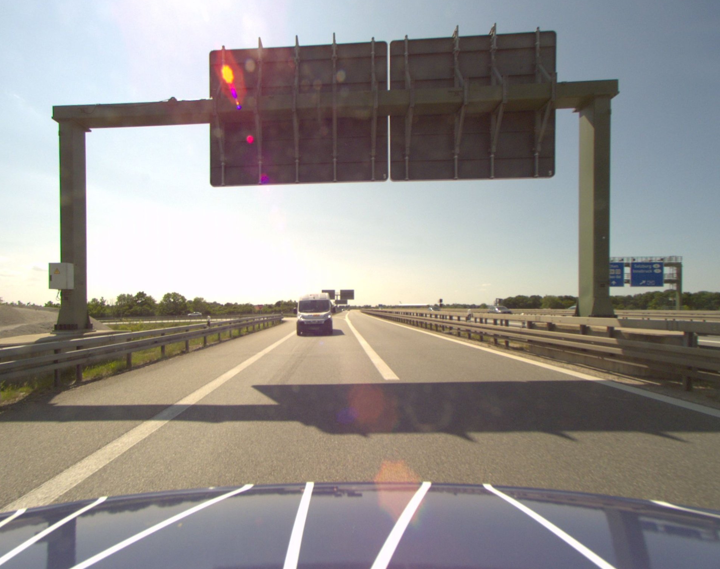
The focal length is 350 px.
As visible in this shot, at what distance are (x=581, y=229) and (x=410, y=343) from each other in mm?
7129

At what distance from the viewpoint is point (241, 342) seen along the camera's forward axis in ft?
53.8

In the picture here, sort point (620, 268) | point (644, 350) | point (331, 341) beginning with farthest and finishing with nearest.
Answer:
point (620, 268) → point (331, 341) → point (644, 350)

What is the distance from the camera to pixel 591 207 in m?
10.2

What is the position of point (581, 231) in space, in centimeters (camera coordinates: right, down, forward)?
(581, -138, 1047)

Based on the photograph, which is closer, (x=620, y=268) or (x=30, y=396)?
(x=30, y=396)

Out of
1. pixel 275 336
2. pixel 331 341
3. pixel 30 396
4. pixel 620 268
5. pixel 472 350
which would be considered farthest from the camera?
pixel 620 268

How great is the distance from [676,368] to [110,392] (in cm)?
1038

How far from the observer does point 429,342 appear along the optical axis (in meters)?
15.2

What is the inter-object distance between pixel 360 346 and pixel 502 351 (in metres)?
5.05

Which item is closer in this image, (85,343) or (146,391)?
(146,391)

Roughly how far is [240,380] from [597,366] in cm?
836

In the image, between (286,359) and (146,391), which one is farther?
(286,359)

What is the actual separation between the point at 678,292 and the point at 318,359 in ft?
261

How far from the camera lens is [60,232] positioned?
347 inches

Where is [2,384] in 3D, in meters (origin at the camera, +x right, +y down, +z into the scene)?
(-6.12, 1.69, 4.94)

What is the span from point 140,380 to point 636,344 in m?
11.0

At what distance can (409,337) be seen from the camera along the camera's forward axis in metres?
17.6

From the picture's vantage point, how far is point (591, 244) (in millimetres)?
10077

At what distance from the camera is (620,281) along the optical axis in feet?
219

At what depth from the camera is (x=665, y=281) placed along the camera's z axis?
67.5 meters

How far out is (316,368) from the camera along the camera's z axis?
9220mm

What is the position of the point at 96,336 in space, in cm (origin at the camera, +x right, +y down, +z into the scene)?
(-817, 158, 944)
